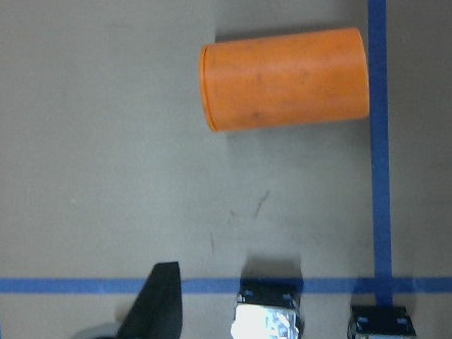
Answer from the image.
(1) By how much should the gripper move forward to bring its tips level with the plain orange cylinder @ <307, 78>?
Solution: 6.9 cm.
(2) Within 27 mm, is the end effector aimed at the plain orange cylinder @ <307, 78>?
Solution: No.
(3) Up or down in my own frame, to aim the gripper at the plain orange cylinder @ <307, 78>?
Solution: Up.
